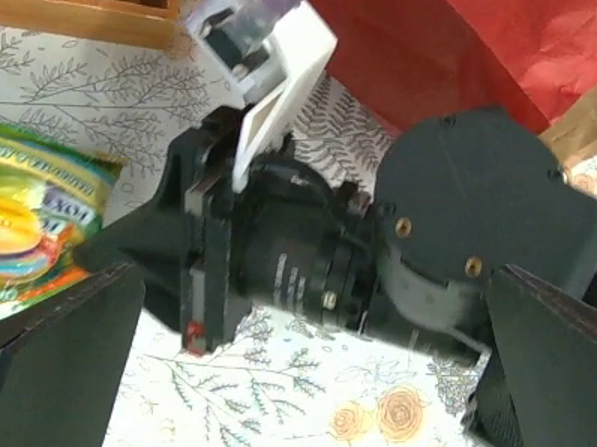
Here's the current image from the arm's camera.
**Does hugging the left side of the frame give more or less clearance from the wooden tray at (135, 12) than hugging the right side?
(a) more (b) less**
b

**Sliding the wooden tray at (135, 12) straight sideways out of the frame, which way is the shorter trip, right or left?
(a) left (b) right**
a

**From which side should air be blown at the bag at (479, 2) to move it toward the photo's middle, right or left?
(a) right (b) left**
a

